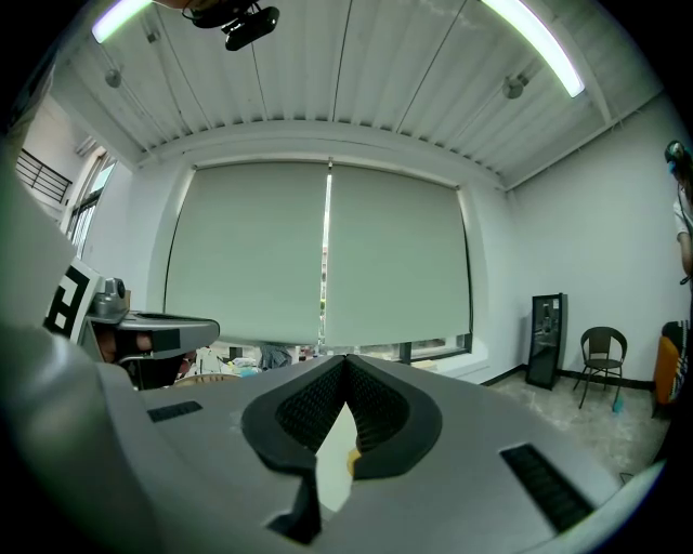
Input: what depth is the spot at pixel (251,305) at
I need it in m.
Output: about 1.277 meters
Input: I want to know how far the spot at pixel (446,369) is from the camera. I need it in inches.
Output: about 49.4 inches
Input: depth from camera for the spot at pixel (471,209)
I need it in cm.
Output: about 159.6 centimeters
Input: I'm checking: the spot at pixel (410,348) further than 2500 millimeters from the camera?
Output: nope
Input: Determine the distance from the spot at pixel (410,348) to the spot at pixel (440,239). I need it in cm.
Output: about 121.3 centimeters
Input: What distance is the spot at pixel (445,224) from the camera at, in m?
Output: about 1.670 meters
